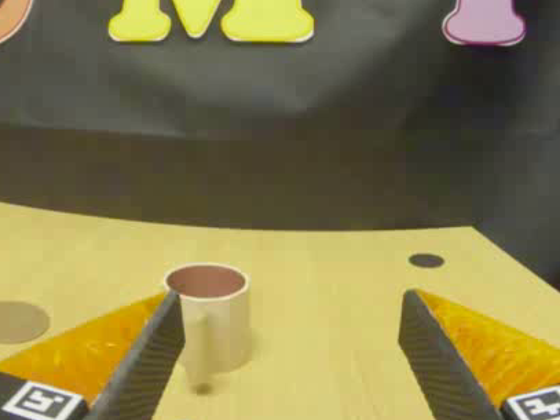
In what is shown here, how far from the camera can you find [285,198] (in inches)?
28.23

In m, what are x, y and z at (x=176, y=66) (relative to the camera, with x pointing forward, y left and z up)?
(0.639, 0.164, 0.246)

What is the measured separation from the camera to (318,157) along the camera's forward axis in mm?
687

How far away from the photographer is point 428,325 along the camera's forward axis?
128 mm

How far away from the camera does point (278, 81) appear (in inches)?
25.25

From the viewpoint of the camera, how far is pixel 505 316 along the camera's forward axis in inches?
17.66

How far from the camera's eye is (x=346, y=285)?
1.805ft

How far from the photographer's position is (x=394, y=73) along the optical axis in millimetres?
627

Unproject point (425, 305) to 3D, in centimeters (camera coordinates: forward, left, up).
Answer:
(13.6, -4.6, -3.7)

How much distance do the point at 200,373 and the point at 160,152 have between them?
43.3 centimetres

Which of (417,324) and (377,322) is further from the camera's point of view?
(377,322)

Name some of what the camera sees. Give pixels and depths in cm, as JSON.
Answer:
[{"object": "cup", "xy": [209, 318], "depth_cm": 34.9}]

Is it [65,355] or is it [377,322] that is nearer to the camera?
[65,355]

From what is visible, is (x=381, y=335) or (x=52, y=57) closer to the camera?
(x=381, y=335)

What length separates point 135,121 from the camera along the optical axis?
667mm

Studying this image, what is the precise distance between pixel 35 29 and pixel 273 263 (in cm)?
59.5

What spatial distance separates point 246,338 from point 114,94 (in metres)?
0.490

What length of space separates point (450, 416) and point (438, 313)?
0.141ft
